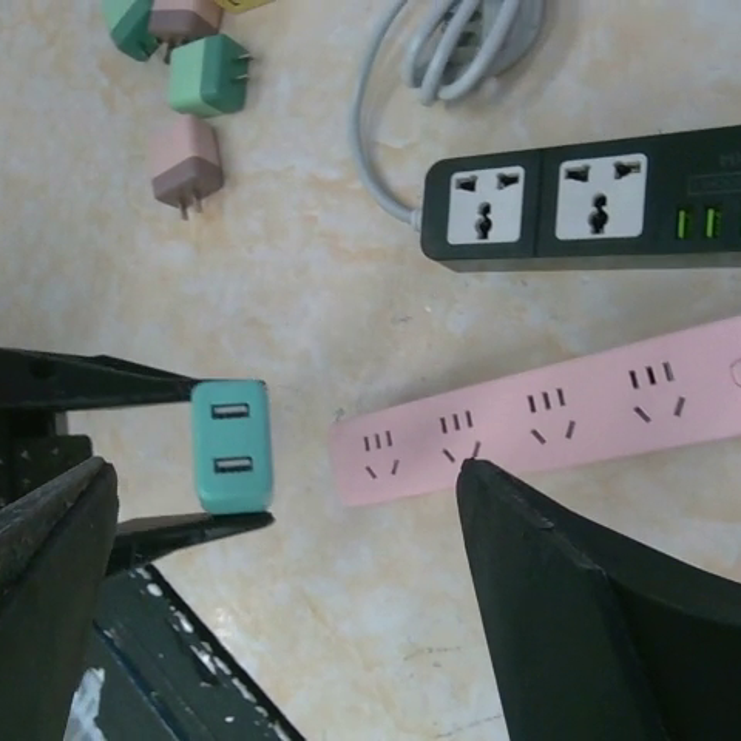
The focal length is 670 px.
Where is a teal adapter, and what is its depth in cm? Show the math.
Position in the image: (210, 62)
Endpoints: (171, 73), (248, 77)
Size in the image = √((248 − 171)² + (77 − 73)²) = 77 px
Real size ≈ 5.0 cm
Depth = focal length × real size / size in the image = 670 × 5.0 / 77 = 43.5 cm
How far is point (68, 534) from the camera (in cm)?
11.5
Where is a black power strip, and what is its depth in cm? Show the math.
Position in the image: (692, 199)
Endpoints: (626, 139), (633, 267)
Size in the image = √((633 − 626)² + (267 − 139)²) = 128 px
Real size ≈ 5.2 cm
Depth = focal length × real size / size in the image = 670 × 5.2 / 128 = 27.2 cm
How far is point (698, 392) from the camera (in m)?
0.254
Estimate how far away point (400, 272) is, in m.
0.359
